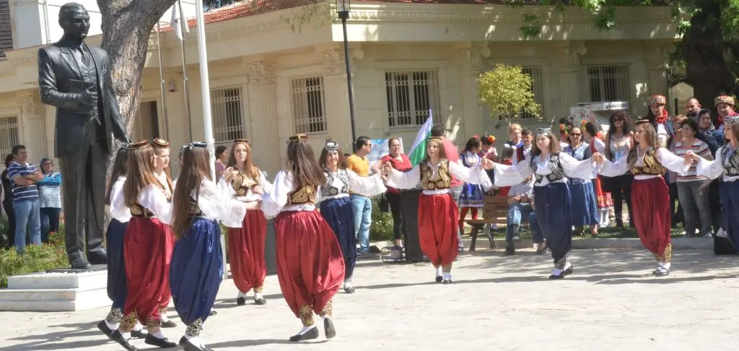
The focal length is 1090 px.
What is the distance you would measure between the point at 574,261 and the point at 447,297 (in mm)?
3252

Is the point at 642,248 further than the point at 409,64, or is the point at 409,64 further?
the point at 409,64

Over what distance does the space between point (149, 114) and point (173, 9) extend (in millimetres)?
9170

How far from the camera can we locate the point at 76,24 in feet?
35.7

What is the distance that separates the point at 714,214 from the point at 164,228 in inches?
322

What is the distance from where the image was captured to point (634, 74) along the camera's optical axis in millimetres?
28047

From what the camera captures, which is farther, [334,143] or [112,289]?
[334,143]

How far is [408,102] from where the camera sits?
82.2 feet

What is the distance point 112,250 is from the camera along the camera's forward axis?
368 inches

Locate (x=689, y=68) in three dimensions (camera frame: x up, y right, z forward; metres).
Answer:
(2.26, 6.74, 22.95)

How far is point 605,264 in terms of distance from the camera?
13047mm

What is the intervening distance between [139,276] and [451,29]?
16.6m

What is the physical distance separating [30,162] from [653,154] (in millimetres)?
22320

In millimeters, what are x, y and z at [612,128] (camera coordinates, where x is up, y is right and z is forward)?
(659, 3386, 15195)

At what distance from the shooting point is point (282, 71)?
25.4 m

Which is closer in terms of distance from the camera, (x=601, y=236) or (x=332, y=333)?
(x=332, y=333)

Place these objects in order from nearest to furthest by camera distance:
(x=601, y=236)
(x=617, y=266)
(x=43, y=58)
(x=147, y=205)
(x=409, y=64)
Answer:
(x=147, y=205) → (x=43, y=58) → (x=617, y=266) → (x=601, y=236) → (x=409, y=64)

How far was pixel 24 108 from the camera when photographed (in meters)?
30.8

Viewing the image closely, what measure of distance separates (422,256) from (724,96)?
443cm

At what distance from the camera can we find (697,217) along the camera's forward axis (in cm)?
1450

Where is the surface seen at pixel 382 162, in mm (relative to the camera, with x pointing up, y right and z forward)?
(161, 161, 13133)

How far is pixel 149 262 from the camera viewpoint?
880 cm

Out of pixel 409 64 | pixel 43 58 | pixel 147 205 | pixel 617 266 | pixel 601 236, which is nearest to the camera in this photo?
pixel 147 205
